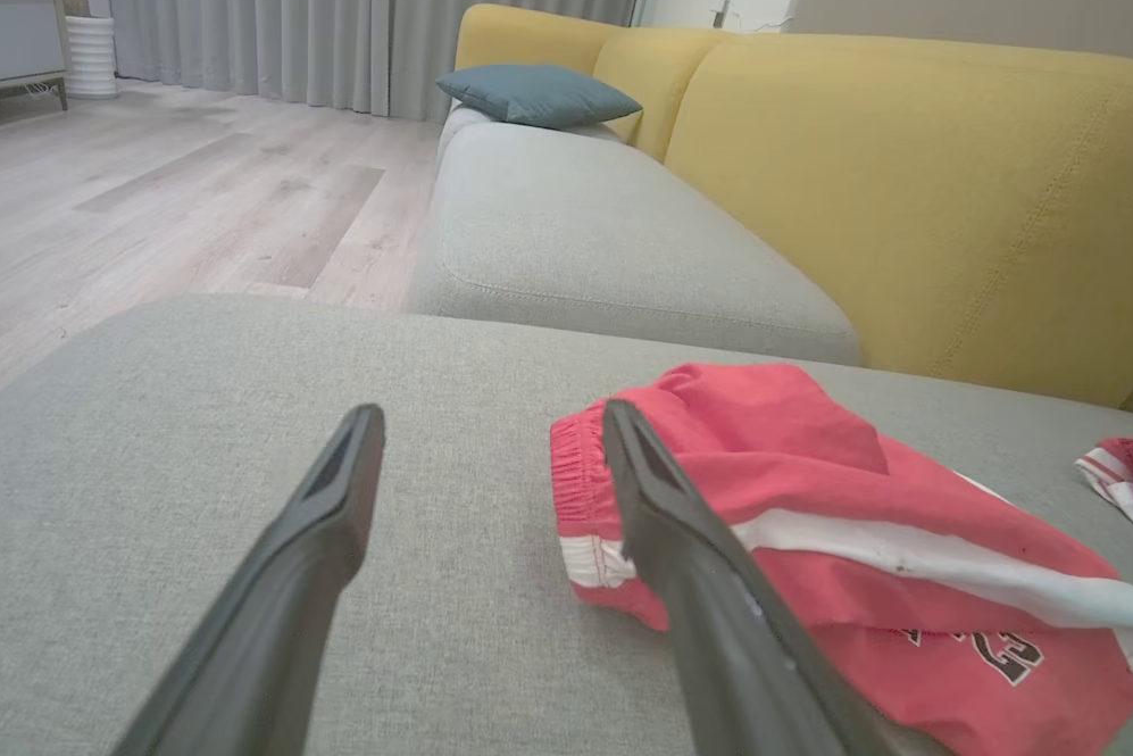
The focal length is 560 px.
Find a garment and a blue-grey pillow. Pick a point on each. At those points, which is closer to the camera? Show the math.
Garment: pixel (982, 626), depth ≈ 21.3 cm
Blue-grey pillow: pixel (527, 94), depth ≈ 158.1 cm
Compare the depths: 21.3 < 158.1
Closer: garment
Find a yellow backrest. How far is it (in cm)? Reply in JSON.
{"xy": [976, 180], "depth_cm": 59.7}
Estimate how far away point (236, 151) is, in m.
2.225
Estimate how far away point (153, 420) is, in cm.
30.2
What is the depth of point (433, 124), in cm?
347.2
